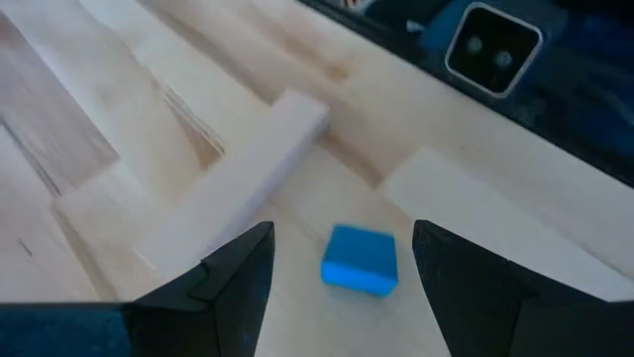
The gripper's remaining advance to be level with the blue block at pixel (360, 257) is 1.8 centimetres.
